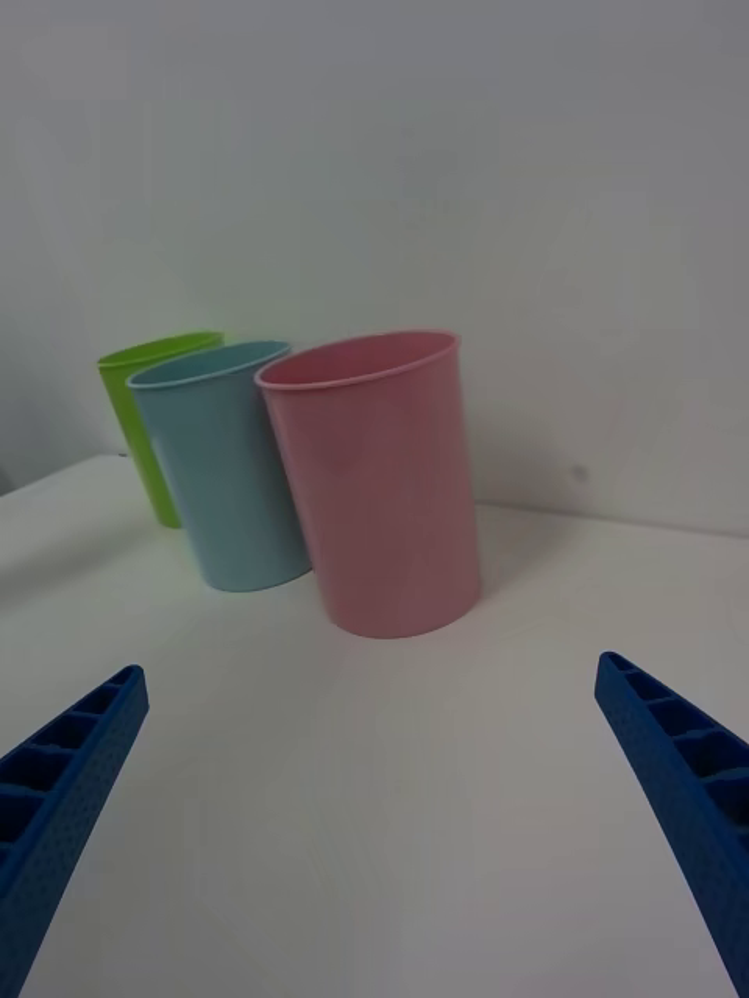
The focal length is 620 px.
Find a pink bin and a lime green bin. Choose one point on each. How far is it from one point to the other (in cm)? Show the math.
Pink bin: pixel (375, 459), depth ≈ 42.6 cm
Lime green bin: pixel (113, 379), depth ≈ 73.7 cm
Difference across the image ≈ 33.4 cm
Depth difference = 73.7 - 42.6 = 31.1 cm
Straight-line distance = √(difference across the image² + depth difference²) = √(33.4² + 31.1²) = 45.6 cm
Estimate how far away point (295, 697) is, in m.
0.461
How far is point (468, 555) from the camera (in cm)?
50.2
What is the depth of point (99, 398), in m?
1.071
